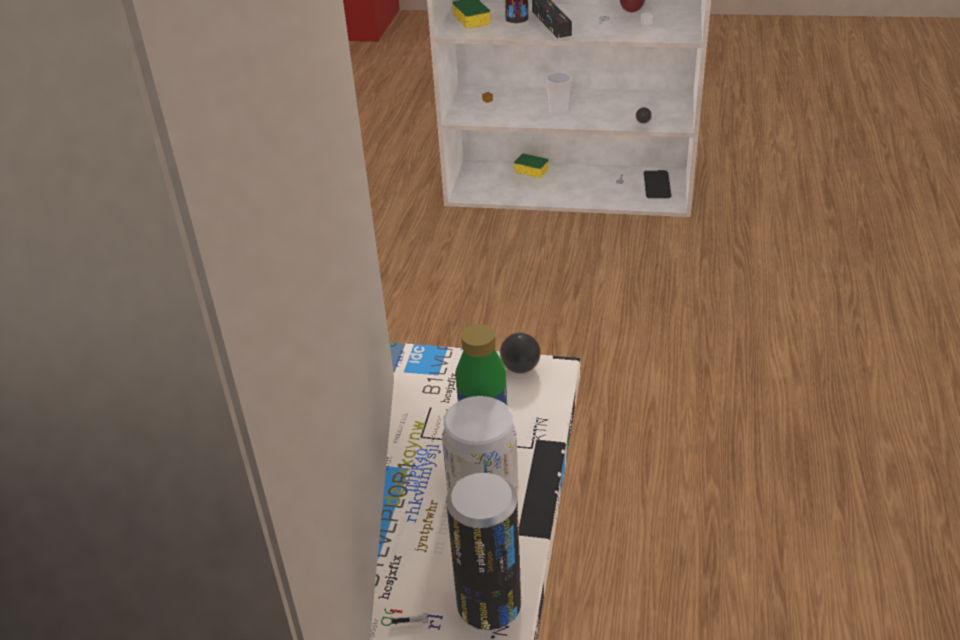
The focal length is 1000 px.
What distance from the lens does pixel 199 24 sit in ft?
1.333

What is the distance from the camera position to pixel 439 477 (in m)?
0.936

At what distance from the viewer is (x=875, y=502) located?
6.380 ft

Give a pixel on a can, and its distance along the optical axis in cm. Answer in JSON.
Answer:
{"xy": [485, 550], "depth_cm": 73.6}

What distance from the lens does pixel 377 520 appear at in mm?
874

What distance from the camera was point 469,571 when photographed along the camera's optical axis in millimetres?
755

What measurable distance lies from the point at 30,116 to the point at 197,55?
7.6cm

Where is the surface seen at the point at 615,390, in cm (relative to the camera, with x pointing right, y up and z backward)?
(30.3, -15.8, -223.4)

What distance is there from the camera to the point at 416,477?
93.7cm

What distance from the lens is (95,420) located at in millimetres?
442

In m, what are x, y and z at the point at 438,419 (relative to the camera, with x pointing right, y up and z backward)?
(-0.041, -0.100, -0.997)

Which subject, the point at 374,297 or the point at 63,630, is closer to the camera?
the point at 63,630

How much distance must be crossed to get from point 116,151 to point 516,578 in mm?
520

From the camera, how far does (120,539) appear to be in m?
0.491

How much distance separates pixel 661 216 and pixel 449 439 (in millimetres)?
2045

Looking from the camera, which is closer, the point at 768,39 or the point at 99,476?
the point at 99,476

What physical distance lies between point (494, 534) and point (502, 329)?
1704mm

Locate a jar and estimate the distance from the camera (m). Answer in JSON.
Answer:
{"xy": [479, 440], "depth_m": 0.839}

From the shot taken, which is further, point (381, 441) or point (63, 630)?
point (381, 441)
